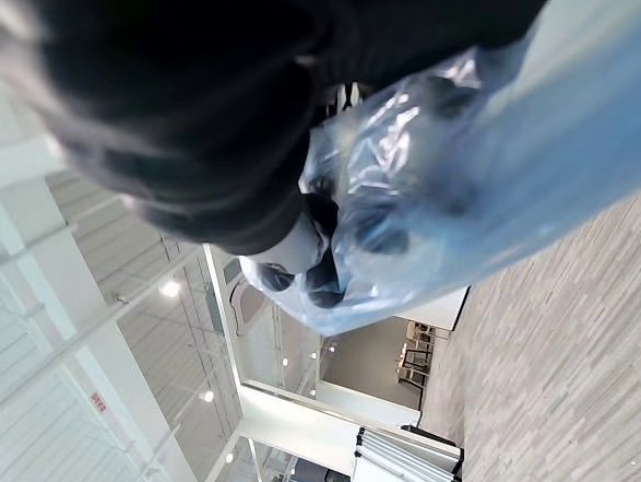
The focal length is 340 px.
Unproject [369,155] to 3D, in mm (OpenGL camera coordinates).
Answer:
(14, 24, -99)

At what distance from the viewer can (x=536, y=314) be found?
1.97 m

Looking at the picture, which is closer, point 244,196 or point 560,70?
point 244,196

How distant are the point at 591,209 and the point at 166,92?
9.9cm

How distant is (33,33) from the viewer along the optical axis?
1.47 inches

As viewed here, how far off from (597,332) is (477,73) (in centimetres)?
176.6

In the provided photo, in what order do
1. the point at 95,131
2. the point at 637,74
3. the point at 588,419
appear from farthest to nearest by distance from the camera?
the point at 588,419, the point at 637,74, the point at 95,131

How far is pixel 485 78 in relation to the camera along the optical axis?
8.0 cm

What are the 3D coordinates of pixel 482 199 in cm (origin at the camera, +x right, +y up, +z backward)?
(4.3, 1.1, -9.3)

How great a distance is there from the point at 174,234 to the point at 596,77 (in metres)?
0.09

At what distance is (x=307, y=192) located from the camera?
0.357ft

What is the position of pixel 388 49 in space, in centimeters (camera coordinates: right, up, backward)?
(1.0, 2.9, -5.5)

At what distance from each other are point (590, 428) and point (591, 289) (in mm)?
594

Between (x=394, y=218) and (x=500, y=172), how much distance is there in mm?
28

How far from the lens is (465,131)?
92 mm

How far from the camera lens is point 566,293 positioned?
68.46 inches

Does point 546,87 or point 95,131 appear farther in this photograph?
point 546,87

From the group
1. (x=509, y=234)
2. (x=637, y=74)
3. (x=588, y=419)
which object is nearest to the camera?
(x=637, y=74)

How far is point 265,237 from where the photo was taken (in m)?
0.07

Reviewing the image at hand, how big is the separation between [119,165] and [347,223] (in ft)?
0.22

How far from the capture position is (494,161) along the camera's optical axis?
8.9 centimetres

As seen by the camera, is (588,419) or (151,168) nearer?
(151,168)

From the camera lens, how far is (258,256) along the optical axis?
0.286 feet
